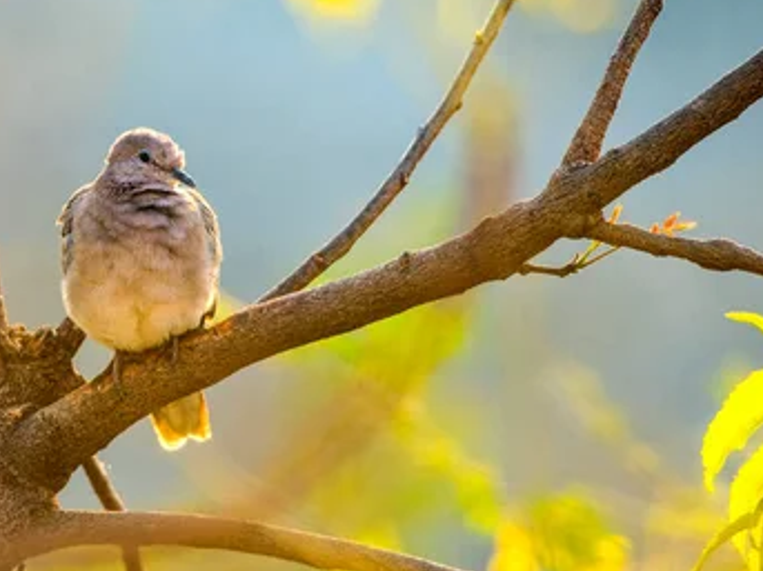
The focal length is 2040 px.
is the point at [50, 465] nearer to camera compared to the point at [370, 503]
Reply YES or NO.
YES
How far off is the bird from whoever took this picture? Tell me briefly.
The camera is separated from the bird by 994 millimeters.
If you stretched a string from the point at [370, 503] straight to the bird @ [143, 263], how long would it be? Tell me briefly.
The point at [370, 503] and the bird @ [143, 263] sit about 256 millimeters from each other.
